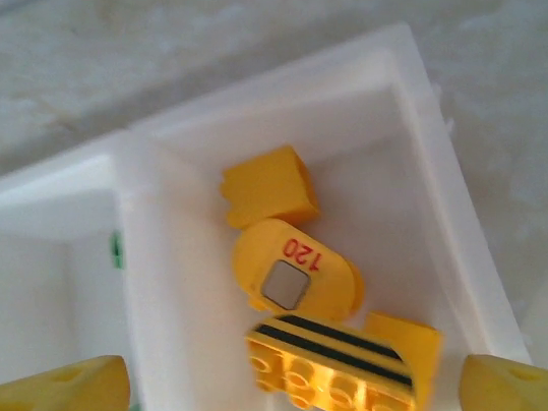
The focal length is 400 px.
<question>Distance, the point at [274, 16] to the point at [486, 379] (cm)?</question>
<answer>About 24.5 cm.</answer>
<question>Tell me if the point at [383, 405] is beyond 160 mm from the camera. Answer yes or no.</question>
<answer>No.</answer>
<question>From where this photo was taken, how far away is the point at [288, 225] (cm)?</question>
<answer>About 18.9 cm.</answer>
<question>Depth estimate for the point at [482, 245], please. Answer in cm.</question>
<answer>About 12.3 cm.</answer>
